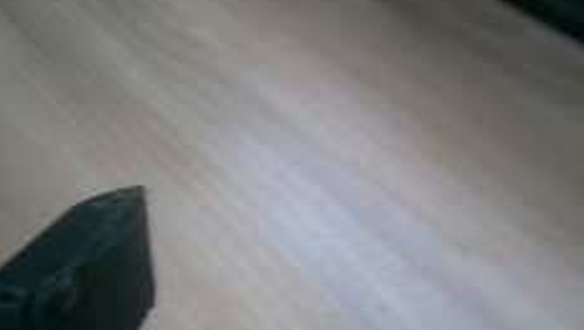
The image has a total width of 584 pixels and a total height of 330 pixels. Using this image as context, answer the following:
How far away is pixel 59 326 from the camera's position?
2.56 inches

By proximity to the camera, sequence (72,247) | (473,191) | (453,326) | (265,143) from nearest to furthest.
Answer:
(72,247) < (453,326) < (473,191) < (265,143)

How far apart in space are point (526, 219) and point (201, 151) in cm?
12.3

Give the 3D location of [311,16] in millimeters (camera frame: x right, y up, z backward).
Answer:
(9, 66, -248)

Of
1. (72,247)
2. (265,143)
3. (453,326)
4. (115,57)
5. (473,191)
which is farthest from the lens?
(115,57)

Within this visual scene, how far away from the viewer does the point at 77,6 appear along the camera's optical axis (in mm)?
273

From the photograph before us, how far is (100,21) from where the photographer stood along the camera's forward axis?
0.870ft

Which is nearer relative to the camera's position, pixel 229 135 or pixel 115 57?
pixel 229 135

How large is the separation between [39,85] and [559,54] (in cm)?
22.1

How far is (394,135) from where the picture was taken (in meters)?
0.209

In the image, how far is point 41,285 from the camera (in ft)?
0.210

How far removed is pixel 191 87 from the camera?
236 millimetres

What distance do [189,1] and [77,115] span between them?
0.245ft

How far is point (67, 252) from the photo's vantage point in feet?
0.234

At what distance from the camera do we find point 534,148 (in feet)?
0.645

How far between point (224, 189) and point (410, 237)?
71 mm

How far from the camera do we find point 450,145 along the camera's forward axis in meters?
0.203

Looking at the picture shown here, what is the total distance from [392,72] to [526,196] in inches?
2.91

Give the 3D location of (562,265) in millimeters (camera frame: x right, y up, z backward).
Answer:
(88, -33, -174)

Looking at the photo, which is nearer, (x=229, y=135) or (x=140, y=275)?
(x=140, y=275)

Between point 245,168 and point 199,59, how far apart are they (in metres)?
0.061

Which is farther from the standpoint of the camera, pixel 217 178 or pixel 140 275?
pixel 217 178

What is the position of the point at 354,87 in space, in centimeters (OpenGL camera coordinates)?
(2.5, 3.1, -22.4)
